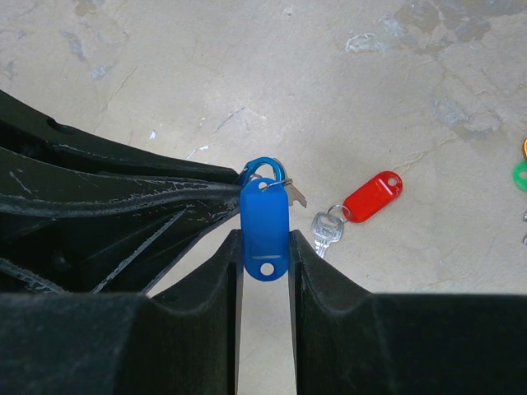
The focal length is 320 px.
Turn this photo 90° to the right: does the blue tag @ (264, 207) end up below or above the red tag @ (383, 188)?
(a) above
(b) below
a
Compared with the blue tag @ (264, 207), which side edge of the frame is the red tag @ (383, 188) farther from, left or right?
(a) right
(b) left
b
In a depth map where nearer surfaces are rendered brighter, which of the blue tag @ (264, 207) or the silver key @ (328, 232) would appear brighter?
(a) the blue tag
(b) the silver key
a
